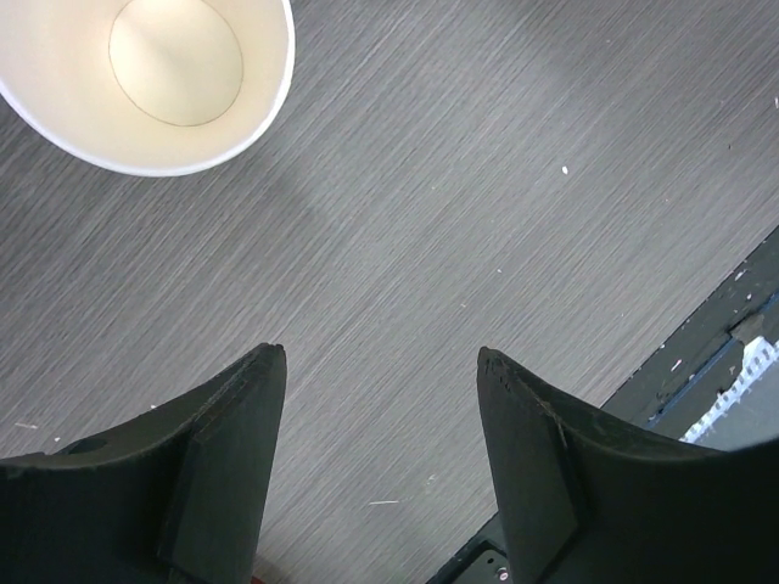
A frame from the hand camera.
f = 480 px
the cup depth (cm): 23.2
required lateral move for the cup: left
